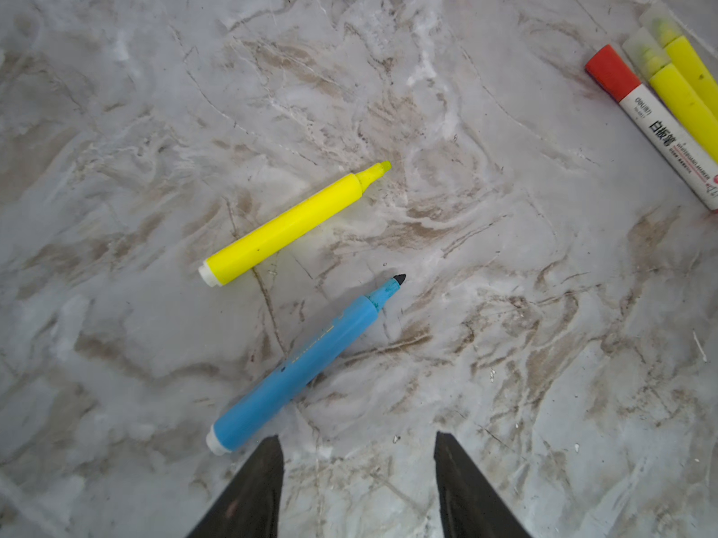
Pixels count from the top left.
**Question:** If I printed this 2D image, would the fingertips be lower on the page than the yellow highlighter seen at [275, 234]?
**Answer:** yes

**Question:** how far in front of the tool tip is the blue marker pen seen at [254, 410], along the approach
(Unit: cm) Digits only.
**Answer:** 4.2

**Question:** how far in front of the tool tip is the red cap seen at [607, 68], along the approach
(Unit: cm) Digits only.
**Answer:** 20.8

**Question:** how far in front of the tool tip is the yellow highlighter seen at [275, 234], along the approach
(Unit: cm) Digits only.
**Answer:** 9.7

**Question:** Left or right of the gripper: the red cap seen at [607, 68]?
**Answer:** right

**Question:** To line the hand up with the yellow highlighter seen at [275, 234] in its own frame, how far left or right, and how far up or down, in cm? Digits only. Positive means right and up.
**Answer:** [-4.5, 3.6]

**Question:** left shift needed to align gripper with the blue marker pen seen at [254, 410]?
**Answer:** yes

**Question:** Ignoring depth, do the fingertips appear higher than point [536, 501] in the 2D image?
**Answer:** yes

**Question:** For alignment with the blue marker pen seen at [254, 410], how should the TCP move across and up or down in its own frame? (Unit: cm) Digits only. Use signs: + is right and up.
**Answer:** [-4.9, -2.6]

